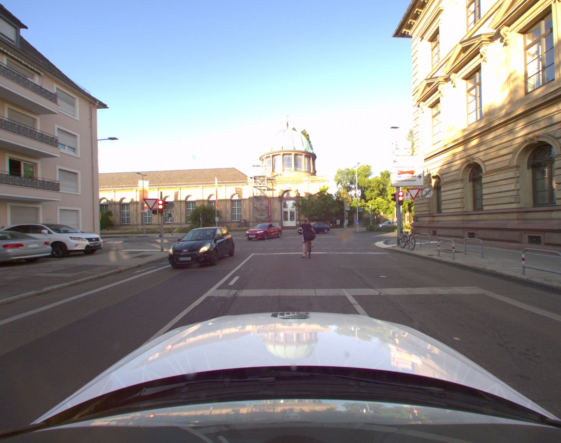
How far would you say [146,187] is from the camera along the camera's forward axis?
151 ft

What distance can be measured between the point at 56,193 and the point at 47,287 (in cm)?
1146

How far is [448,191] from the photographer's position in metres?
14.0

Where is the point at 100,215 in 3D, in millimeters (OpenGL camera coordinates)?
(-14683, 443, -19658)

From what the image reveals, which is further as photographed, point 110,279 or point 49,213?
point 49,213

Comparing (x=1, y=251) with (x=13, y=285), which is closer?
(x=13, y=285)

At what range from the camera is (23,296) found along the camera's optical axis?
5.74 m

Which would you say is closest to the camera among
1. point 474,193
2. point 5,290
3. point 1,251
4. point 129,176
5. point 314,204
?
point 5,290

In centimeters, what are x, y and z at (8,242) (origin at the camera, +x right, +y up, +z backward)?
(-1023, -79, -916)

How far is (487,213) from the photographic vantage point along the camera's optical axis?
36.5 feet

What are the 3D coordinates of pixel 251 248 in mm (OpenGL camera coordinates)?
(-1747, -1650, -14439)

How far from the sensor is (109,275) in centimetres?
835

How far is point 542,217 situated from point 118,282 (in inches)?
601

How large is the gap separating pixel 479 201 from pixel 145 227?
182 ft

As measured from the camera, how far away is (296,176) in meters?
49.7

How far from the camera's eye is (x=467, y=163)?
1235 centimetres

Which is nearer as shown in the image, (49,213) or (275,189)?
(49,213)

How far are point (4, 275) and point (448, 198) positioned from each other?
20140 mm

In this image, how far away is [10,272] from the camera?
8.15 meters

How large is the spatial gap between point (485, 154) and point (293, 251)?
10.5 meters

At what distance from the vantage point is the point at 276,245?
16307 mm

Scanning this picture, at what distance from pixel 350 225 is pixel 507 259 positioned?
1781 inches

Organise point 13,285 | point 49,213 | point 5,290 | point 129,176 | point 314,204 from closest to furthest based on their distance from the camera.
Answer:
1. point 5,290
2. point 13,285
3. point 49,213
4. point 314,204
5. point 129,176
